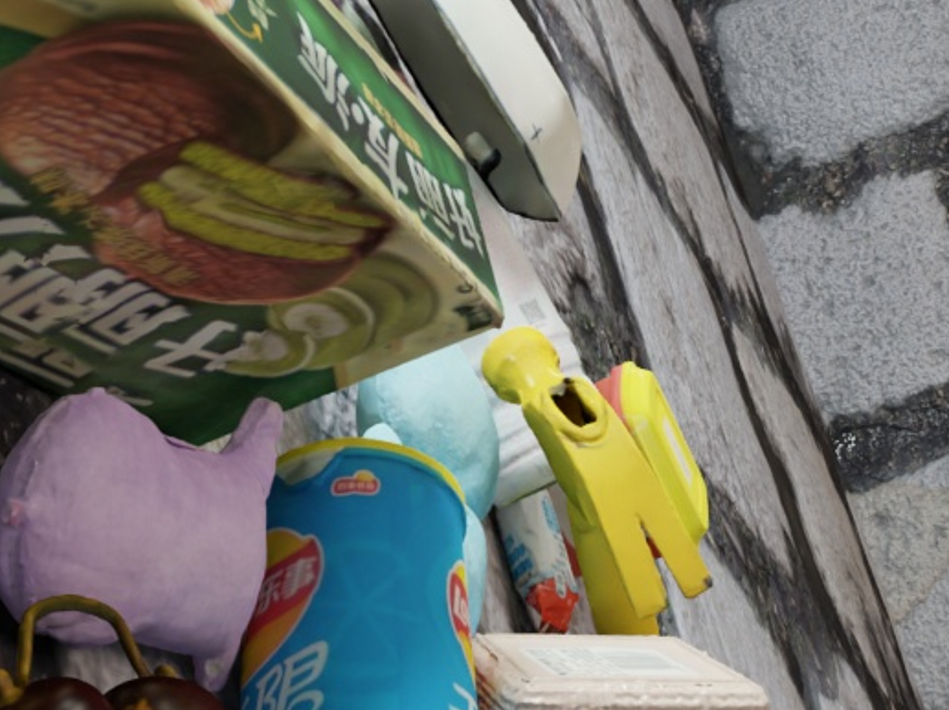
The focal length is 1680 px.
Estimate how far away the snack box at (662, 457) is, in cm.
85.4
